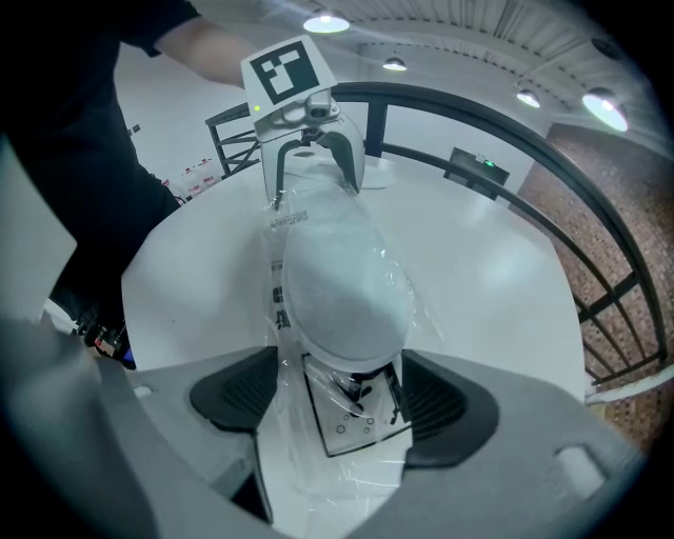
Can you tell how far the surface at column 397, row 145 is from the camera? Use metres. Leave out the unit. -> 0.486
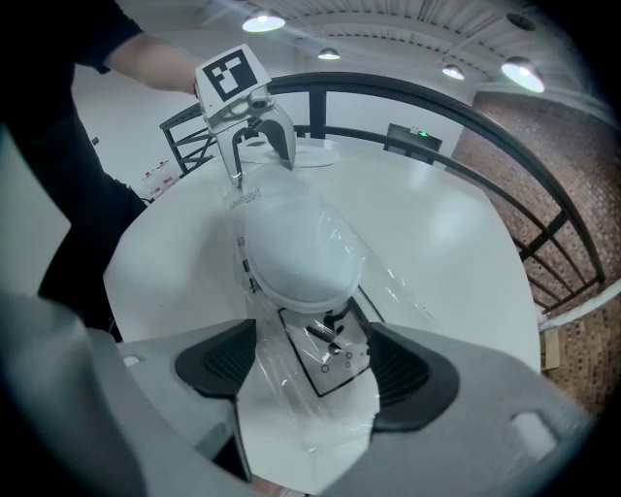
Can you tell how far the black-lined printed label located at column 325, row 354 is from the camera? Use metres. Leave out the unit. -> 0.098
